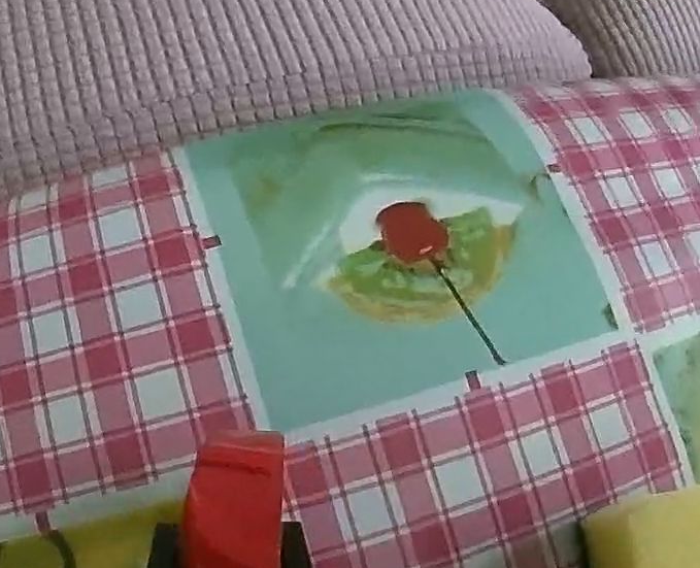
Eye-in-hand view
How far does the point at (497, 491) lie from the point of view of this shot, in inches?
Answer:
6.4 inches.
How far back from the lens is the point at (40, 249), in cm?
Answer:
17.2 centimeters.
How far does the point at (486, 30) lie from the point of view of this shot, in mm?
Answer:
270 millimeters.
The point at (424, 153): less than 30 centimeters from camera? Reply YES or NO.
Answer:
YES.
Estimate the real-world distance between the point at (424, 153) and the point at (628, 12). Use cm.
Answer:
20.6 centimeters.
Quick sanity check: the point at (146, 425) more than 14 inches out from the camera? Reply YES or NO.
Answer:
NO.
